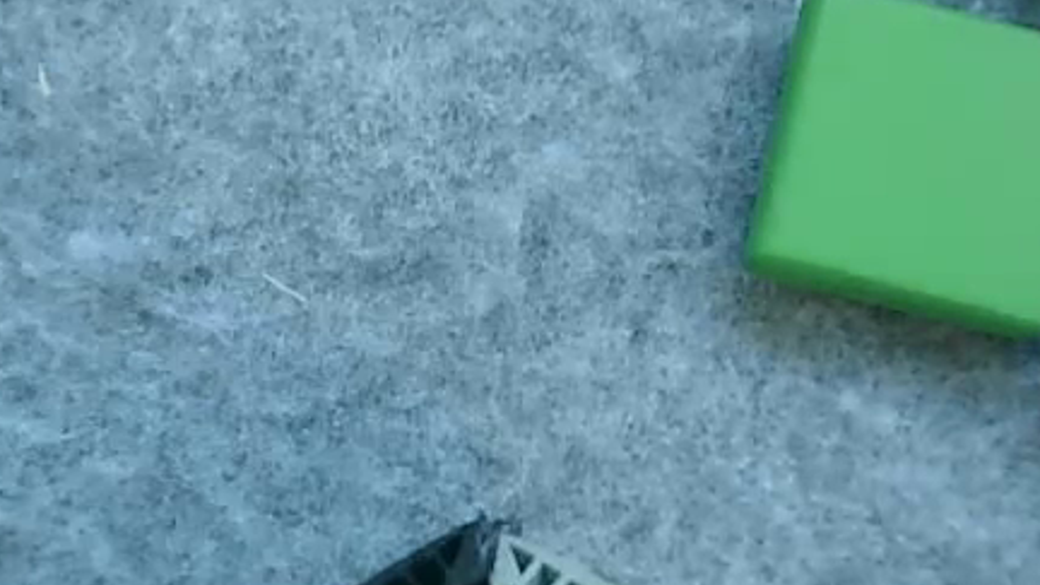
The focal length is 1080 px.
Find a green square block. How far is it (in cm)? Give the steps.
Pixel: (928, 150)
Edges: (891, 307), (961, 12)
Apparent size = √((961 − 891)² + (307 − 12)²) = 303 px
Physical size ≈ 3.5 cm
Distance from the camera = focal length × physical size ÷ apparent size = 1080 × 3.5 ÷ 303 = 12.5 cm
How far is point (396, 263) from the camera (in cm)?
13.5
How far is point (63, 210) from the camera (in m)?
0.136
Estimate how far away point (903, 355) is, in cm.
13.3
